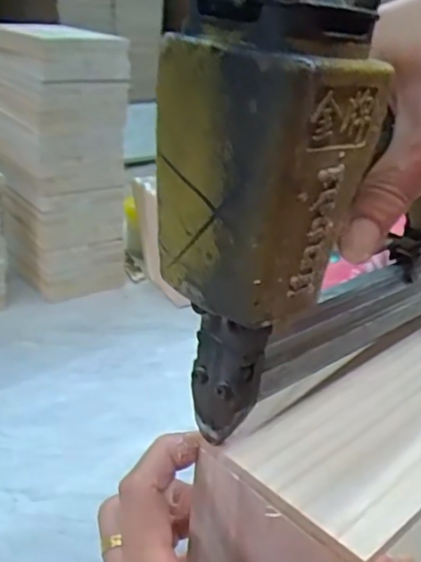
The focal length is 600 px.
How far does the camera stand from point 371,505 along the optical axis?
0.749 ft

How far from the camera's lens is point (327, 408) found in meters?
0.28

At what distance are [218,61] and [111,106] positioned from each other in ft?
1.40

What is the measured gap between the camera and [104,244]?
0.62m

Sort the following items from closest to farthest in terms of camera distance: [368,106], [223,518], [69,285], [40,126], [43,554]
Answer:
1. [368,106]
2. [223,518]
3. [43,554]
4. [40,126]
5. [69,285]

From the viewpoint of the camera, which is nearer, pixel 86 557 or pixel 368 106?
pixel 368 106

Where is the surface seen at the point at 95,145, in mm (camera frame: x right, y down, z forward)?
(-109, -129, 577)

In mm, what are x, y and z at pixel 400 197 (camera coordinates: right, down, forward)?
(73, -32, 231)

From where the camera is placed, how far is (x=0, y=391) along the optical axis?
0.47 meters

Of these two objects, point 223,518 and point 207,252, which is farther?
point 223,518

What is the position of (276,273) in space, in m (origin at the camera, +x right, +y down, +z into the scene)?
(0.021, -0.002, 0.192)

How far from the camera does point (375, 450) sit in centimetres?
25.9

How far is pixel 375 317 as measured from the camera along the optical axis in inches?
11.89

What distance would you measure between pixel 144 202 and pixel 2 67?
0.20 m

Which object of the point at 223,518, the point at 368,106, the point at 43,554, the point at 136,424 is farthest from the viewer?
the point at 136,424

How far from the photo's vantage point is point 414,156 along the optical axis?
224mm

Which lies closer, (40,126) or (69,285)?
(40,126)

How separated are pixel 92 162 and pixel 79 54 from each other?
9.7 centimetres

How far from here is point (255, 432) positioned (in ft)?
0.86

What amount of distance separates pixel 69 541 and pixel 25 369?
0.619 ft

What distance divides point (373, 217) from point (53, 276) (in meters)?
0.43

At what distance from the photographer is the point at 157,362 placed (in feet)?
1.72

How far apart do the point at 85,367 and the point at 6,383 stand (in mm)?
65
